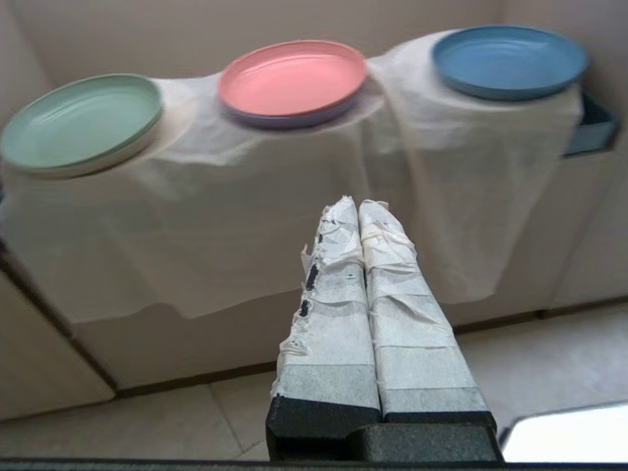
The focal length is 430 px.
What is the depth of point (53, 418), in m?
0.803
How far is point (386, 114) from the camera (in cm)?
53.7
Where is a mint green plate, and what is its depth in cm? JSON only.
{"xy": [84, 123], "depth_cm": 55.3}
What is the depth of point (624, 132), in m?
0.543
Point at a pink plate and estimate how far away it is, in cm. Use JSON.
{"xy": [296, 77], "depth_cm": 59.7}
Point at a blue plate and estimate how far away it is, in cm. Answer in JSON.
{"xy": [502, 63], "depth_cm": 60.8}
